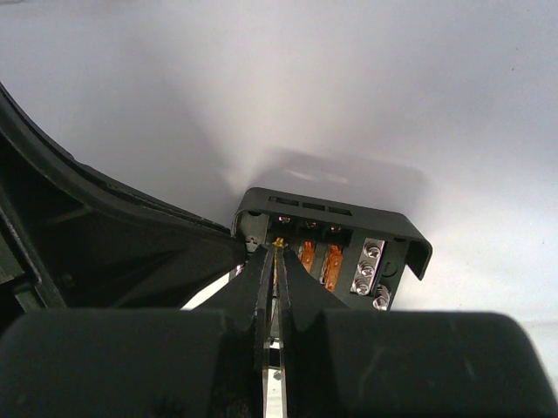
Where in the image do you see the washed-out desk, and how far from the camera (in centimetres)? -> <471, 174>, 16.6cm
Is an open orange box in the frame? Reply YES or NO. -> NO
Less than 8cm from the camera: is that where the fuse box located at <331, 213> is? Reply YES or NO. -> NO
